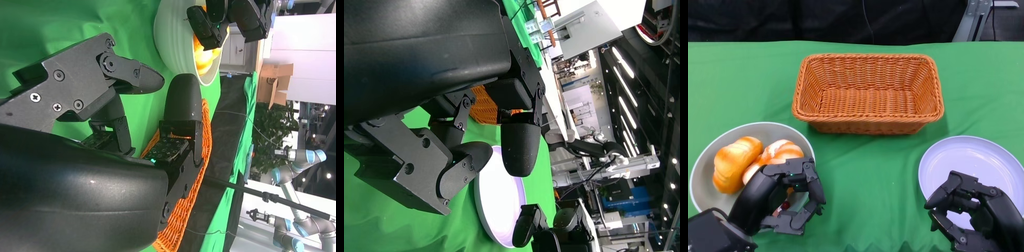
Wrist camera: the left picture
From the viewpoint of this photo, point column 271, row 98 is 84.3 in away.
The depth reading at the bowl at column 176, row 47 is 12.3 in.
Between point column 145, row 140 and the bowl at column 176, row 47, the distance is 6.9 in.
